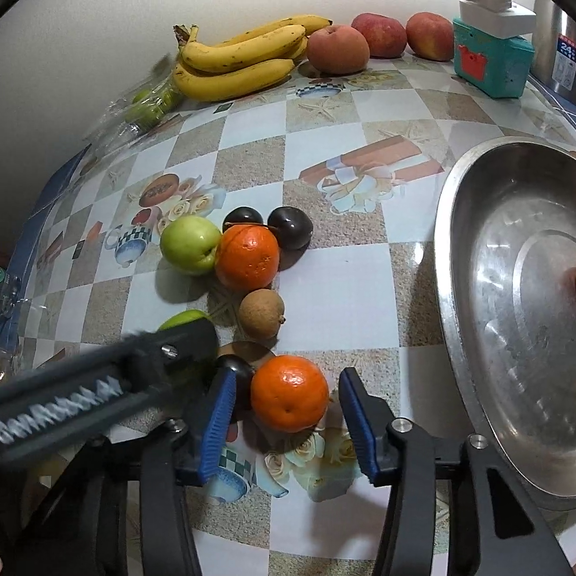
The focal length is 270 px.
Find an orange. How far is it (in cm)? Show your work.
Location: (289, 388)
Edge pixels: (250, 389), (328, 398)
Size in the image = sqrt((328 - 250)**2 + (398 - 389)**2) = 79 px
True size ~ 3.5 cm
Distance = focal length * true size / size in the image = 270 * 3.5 / 79 = 12.0 cm
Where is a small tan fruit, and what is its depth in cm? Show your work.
Location: (262, 318)
Edge pixels: (259, 289), (263, 339)
Size in the image = sqrt((263 - 259)**2 + (339 - 289)**2) = 50 px
True size ~ 2.6 cm
Distance = focal length * true size / size in the image = 270 * 2.6 / 50 = 14.0 cm
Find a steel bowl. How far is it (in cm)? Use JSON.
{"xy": [508, 318], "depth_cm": 11.3}
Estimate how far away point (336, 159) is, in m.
0.18
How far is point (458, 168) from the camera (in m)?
0.12
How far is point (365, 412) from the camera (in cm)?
8.4
